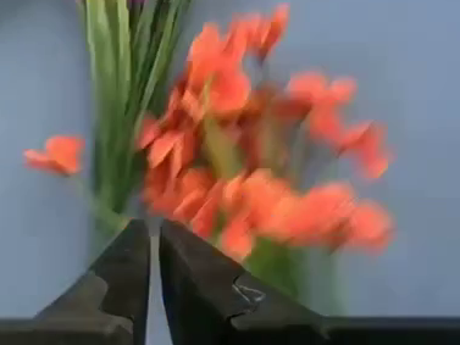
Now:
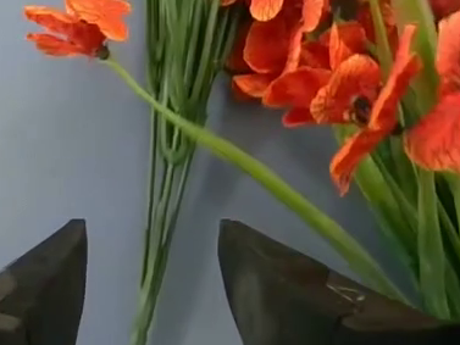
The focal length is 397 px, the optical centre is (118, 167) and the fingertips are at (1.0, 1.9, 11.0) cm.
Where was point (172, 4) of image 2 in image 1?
[107, 145]
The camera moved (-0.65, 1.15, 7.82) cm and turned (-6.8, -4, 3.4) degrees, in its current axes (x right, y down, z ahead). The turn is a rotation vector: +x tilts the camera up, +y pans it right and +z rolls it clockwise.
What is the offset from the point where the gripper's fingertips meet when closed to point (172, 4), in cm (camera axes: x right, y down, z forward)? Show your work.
Match in image 1: (107, 145)
Lens distortion: small
Corrected for the turn = (107, 145) rotated by (6.8, 4, -3.4) degrees = (132, 97)
Parallax in y = 97 - 4 = 93 px
Pixels from centre = 97 - 167 = -70 px
Depth = (focal length × move down - pixels from centre × move ahead) / parallax = (397 × 1.15 - (-70) × 7.82) / 93 = (456.55 - (-547.4)) / 93 = 1003.95 / 93 = 10.8 cm
Right of the camera = (x - centre x) × depth / focal length = (172 - 118) × 10.8 / 397 = 1.5 cm
Down from the camera = (y - centre y) × depth / focal length = (4 - 167) × 10.8 / 397 = -4.4 cm
Offset = (right, down, depth) - fingertips = (1.5, -4.4, 10.8) - (1.0, 1.9, 11.0) = (0.5, -6.3, -0.2) cm
Is that point where the fingertips would close? no
